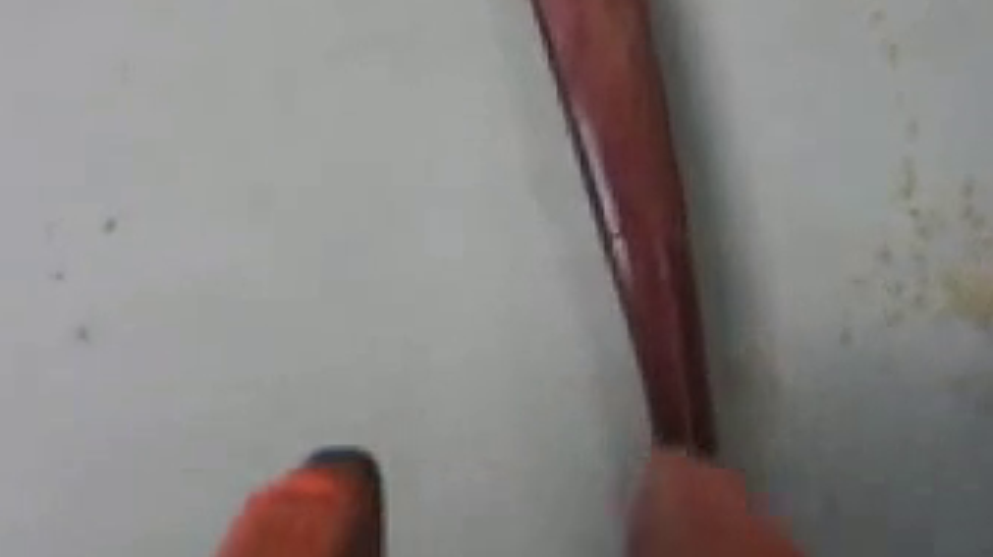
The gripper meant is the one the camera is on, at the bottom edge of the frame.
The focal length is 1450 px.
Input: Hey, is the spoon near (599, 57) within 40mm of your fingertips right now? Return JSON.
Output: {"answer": false}
